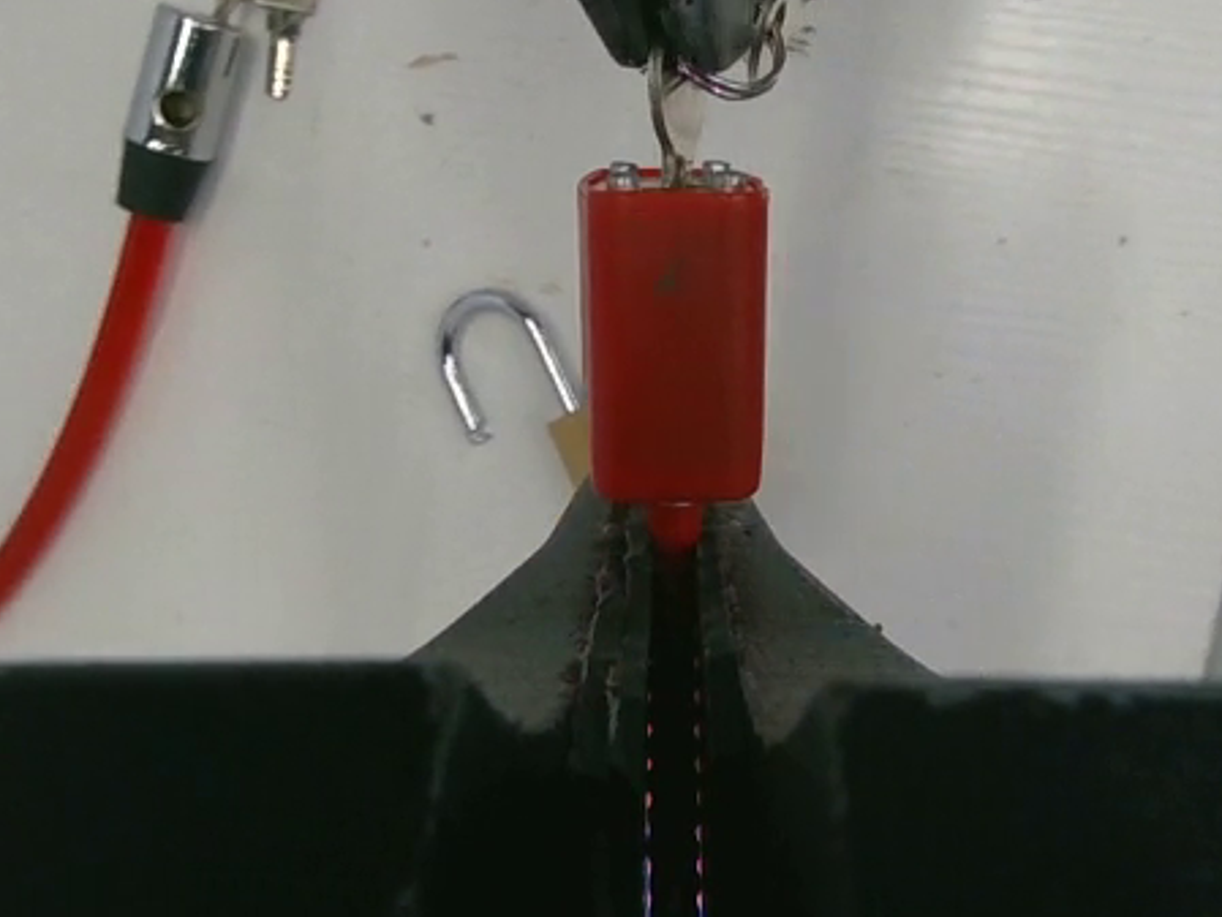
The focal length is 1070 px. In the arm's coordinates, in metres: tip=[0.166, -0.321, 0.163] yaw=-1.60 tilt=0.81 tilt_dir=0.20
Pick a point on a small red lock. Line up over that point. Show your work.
Small red lock: at (670, 257)
Where the gripper would land: (809, 369)
Offset right in the image: about 0.012 m (measured in the arm's xy plane; from this camera angle, the point appears left of the landing spot)
Offset up in the image: about 0.031 m
Image right, in the arm's axes = (cos(yaw), sin(yaw)) = (cos(-1.60), sin(-1.60)) = (-0.029, -1.000)
Image up, in the arm's axes = (-sin(yaw), cos(yaw)) = (1.000, -0.029)
Move = offset right * image right + offset up * image up = 0.012 * (-0.029, -1.000) + 0.031 * (1.000, -0.029) = (0.031, -0.013) m
New position = tip + move = (0.166, -0.321) + (0.031, -0.013) = (0.197, -0.334) m
Length of the move = sqrt(0.031^2 + (-0.013)^2) = 0.034 m
Lined up to begin with (within 0.02 m)? 0.034 >= 0.02, so no
